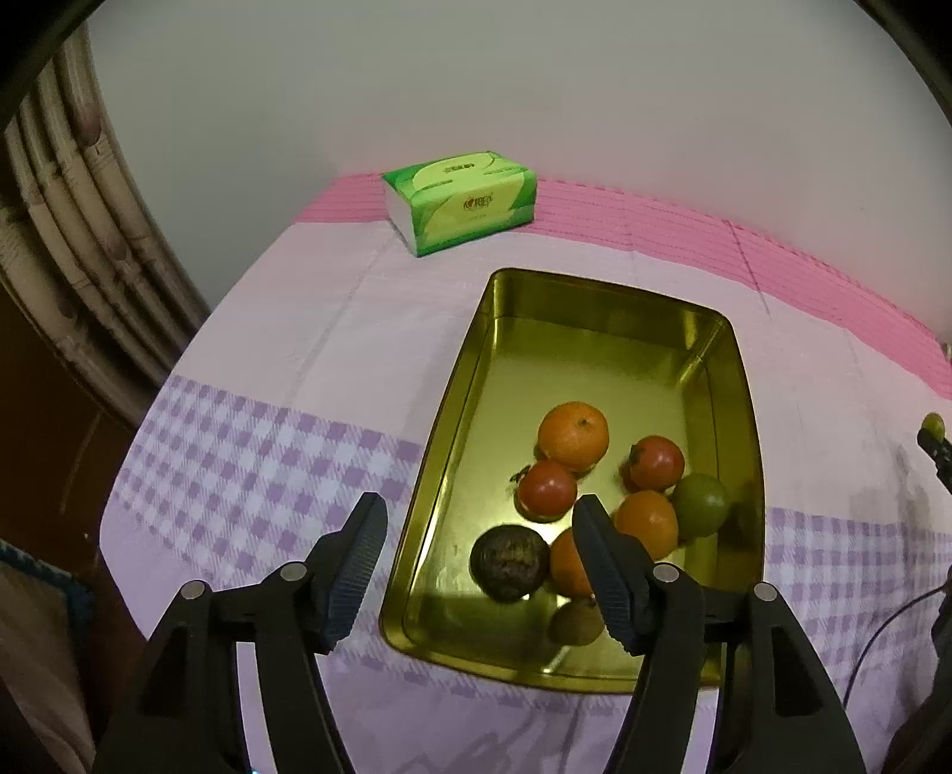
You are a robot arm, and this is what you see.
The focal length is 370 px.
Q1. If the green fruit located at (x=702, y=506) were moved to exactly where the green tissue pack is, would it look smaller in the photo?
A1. yes

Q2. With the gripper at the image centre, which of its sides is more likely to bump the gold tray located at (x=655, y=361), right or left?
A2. right

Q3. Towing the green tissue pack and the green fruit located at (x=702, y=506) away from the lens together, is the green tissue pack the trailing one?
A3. no

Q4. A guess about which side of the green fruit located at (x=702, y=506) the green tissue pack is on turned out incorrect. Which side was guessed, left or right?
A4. right

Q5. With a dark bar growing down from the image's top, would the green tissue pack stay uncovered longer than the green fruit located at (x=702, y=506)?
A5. no

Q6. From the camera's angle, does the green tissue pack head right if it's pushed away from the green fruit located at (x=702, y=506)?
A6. no

